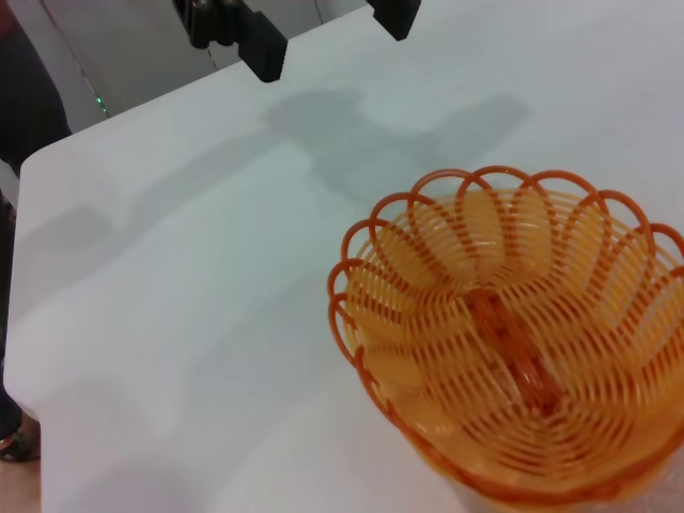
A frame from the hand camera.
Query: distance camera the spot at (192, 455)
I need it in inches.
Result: 12.2 in
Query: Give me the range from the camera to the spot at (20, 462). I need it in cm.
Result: 133.7 cm
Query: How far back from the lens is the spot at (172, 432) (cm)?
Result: 32.5 cm
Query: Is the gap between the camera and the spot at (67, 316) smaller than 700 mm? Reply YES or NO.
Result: YES
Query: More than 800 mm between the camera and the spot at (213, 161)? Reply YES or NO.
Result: NO
